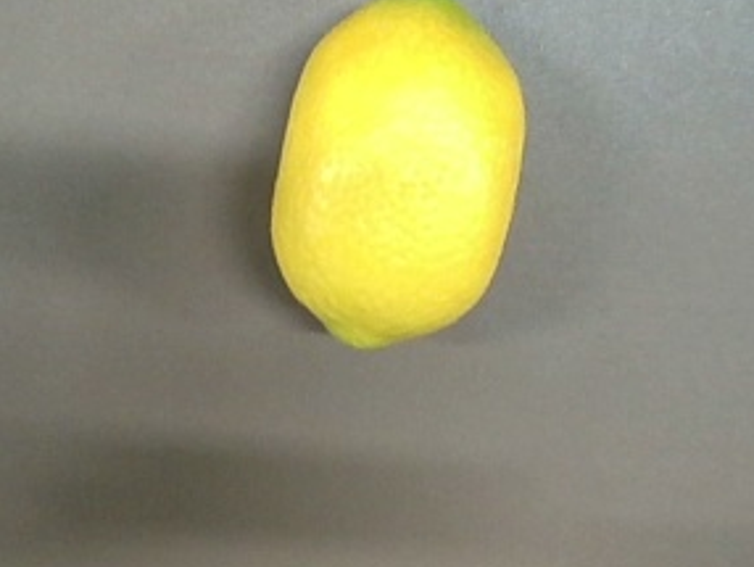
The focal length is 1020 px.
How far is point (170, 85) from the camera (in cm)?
27.9
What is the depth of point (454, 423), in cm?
30.5
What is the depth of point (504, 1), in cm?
27.3
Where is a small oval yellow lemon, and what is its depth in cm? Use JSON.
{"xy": [396, 162], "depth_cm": 22.7}
